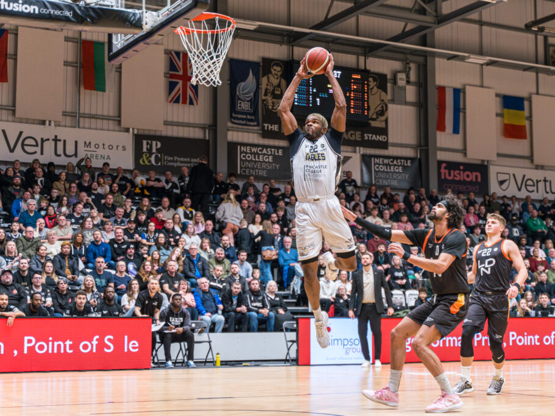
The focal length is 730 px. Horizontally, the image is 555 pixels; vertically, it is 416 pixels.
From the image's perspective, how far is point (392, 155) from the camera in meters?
28.0

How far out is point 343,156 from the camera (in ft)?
86.9

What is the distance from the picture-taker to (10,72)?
74.3 feet

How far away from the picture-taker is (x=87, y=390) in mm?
9620

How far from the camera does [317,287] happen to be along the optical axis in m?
8.46

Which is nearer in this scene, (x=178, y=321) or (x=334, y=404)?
(x=334, y=404)

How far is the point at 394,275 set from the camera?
63.3 feet

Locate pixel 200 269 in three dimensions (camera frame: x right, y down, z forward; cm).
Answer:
(-185, 148, 1749)

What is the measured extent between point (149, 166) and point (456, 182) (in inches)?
478

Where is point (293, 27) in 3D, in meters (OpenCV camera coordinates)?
(0.54, -5.91, 23.81)

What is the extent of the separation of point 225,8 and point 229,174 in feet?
18.7

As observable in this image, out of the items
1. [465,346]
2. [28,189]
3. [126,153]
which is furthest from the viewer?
[126,153]

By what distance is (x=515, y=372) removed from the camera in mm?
13596

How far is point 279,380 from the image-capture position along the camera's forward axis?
11352 mm

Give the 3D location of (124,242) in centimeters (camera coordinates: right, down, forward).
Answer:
(-374, 85, 1775)

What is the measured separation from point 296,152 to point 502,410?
3.61 metres

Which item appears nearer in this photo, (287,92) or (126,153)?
(287,92)

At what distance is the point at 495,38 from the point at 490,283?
2229cm

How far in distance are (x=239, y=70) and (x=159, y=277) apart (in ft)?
36.1

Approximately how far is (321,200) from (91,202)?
40.6ft

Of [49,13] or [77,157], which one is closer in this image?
[49,13]

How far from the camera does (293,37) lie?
26.3 m

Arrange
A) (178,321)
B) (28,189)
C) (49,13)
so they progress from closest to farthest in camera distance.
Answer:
1. (49,13)
2. (178,321)
3. (28,189)
